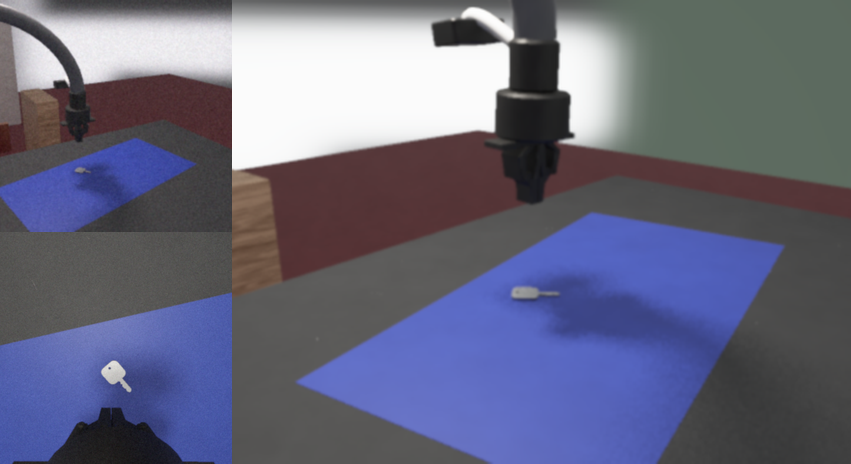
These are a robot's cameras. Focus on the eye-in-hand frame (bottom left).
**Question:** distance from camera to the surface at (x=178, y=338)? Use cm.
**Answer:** 25.5

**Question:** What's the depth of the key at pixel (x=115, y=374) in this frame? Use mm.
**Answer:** 253

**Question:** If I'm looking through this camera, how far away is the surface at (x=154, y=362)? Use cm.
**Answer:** 25.7

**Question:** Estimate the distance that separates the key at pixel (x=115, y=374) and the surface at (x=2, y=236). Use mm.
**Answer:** 230

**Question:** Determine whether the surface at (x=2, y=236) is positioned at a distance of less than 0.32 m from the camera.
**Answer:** yes

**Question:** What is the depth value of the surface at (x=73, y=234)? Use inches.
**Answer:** 9.1

